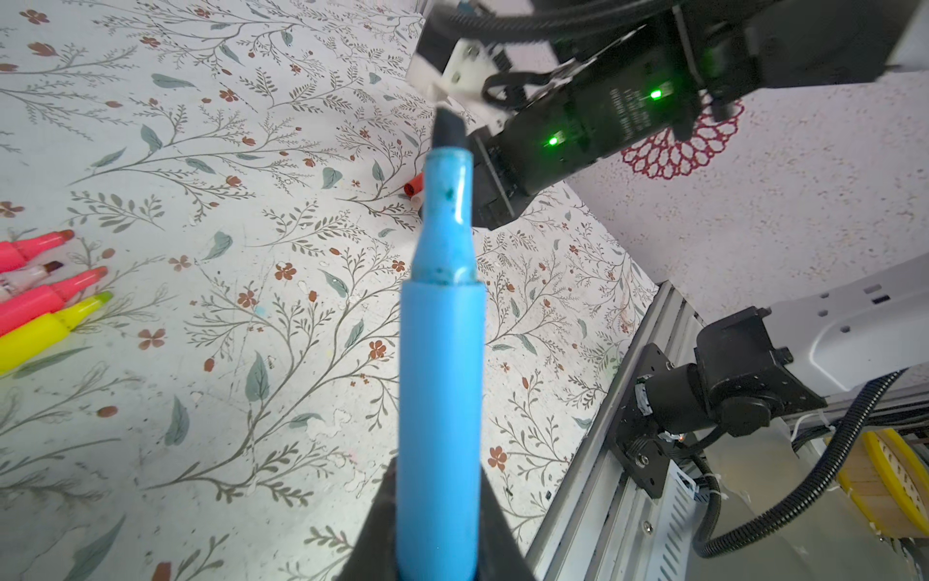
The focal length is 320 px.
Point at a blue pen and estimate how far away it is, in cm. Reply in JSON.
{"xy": [443, 295], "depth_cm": 5.3}
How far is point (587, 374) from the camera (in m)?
0.380
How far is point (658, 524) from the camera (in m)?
0.317
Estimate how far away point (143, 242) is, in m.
0.230
